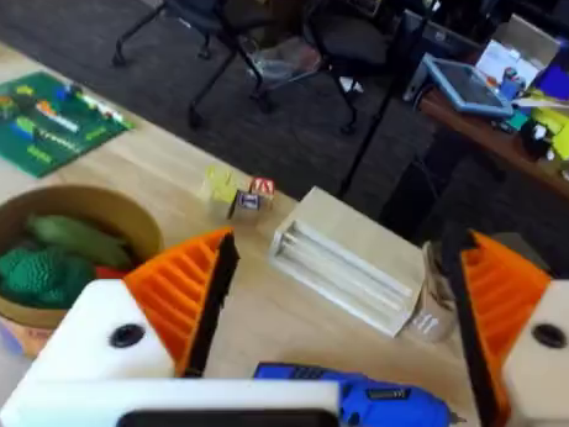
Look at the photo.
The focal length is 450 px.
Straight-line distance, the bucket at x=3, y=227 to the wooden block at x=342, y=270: 34.4 cm.
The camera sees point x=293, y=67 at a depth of 228.9 cm.
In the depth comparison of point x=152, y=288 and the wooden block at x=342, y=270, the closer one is point x=152, y=288.
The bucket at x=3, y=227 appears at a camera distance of 38.6 cm.
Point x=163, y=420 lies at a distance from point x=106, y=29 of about 241.7 cm.
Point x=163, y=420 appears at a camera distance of 9.4 cm.
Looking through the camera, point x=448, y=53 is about 137.9 cm away.
